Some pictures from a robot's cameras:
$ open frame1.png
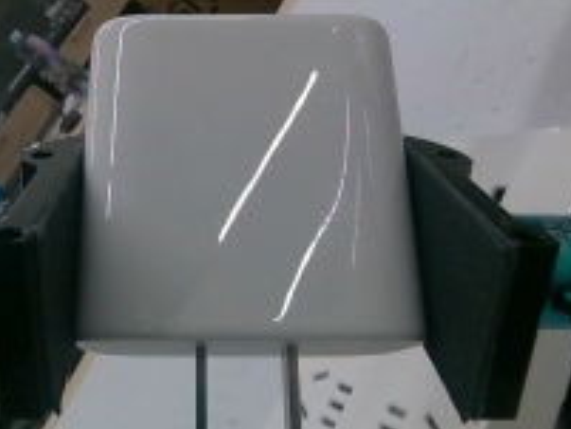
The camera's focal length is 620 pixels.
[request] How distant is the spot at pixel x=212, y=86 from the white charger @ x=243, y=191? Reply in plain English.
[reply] ~18 millimetres
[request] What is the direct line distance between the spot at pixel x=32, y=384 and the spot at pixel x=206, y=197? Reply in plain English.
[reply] 37 millimetres or so.
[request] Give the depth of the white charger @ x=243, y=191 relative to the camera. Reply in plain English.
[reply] Roughly 96 millimetres.
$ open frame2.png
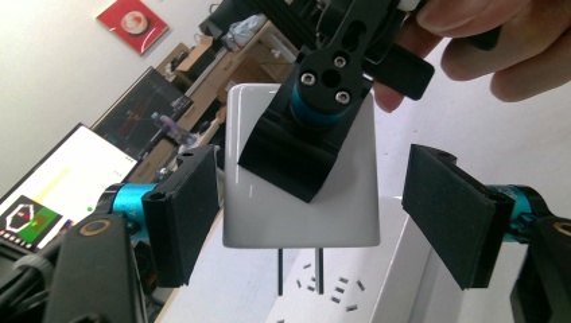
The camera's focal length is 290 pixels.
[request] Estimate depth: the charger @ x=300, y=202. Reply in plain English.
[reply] It's about 99 millimetres away.
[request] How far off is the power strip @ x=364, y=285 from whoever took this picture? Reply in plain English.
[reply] Maybe 171 millimetres.
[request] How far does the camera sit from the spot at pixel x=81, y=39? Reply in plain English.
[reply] About 2513 millimetres.
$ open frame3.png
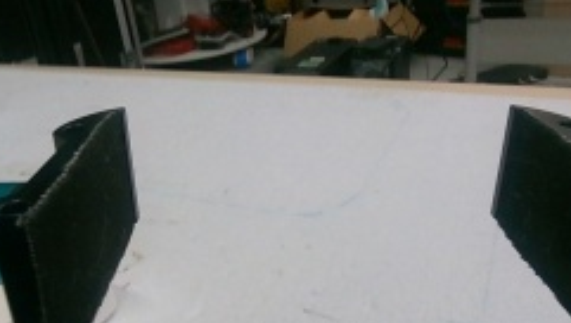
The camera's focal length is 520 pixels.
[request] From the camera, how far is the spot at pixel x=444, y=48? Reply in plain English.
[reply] Looks like 2729 millimetres.
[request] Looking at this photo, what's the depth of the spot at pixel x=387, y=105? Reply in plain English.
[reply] The depth is 398 millimetres.
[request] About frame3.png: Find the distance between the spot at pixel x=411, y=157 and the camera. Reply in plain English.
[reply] Estimated at 316 millimetres.
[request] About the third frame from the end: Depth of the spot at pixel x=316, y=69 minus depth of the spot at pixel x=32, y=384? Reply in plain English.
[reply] It's 24 millimetres farther away.
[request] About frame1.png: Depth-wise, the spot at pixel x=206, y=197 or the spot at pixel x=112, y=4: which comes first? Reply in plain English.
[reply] That would be the spot at pixel x=206, y=197.
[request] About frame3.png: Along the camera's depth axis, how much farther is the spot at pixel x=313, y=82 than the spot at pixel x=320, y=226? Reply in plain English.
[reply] Close to 210 millimetres.
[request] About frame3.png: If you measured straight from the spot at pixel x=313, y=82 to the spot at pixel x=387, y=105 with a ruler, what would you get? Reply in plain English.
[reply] Straight line: 92 millimetres.
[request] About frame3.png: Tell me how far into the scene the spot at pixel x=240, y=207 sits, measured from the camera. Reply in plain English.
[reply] I'd estimate 281 millimetres.
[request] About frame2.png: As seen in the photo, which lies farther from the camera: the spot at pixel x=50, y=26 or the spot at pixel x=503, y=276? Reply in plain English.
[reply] The spot at pixel x=50, y=26, it's more distant.
